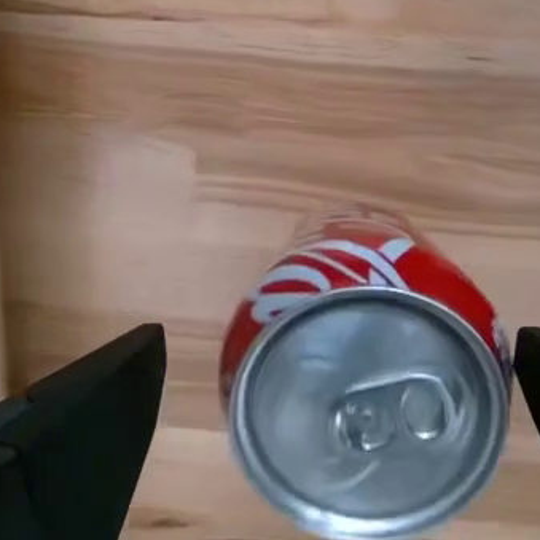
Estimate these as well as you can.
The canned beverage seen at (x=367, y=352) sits 10 mm from the gripper's fingertips.
